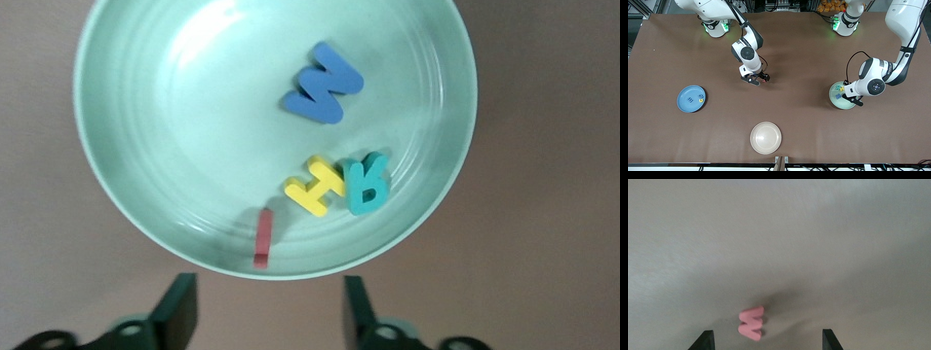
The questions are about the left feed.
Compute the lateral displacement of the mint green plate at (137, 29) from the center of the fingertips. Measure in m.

left: 0.066 meters

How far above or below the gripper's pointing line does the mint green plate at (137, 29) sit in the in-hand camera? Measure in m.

up: 0.121 meters

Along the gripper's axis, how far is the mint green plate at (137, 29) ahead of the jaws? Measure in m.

about 0.038 meters

